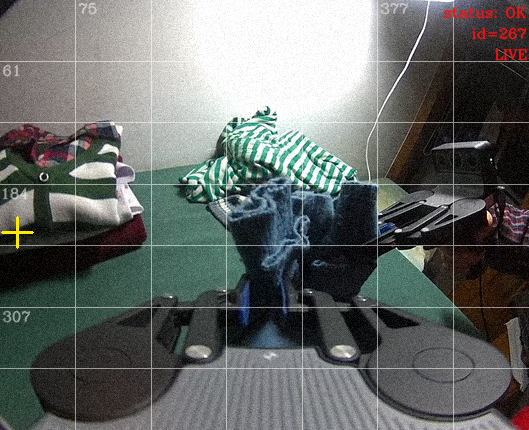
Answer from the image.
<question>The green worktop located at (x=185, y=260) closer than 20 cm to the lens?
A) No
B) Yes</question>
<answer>A) No</answer>
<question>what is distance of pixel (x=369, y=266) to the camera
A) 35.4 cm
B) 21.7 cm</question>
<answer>B) 21.7 cm</answer>
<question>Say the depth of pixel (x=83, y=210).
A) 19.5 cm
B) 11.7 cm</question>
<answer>A) 19.5 cm</answer>
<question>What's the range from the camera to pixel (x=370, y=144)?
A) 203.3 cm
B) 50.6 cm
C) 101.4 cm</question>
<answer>C) 101.4 cm</answer>
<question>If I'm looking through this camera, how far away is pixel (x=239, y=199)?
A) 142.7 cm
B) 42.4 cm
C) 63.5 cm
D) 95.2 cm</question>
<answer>B) 42.4 cm</answer>
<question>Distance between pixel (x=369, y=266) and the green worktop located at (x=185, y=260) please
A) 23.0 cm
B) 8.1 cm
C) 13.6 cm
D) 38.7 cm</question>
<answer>A) 23.0 cm</answer>
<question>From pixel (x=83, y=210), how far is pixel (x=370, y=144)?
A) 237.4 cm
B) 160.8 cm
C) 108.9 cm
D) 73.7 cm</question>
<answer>C) 108.9 cm</answer>
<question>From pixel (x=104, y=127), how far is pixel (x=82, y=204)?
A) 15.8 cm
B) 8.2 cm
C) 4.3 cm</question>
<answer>A) 15.8 cm</answer>
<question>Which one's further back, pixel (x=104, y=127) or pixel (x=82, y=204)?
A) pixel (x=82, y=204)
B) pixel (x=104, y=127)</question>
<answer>B) pixel (x=104, y=127)</answer>
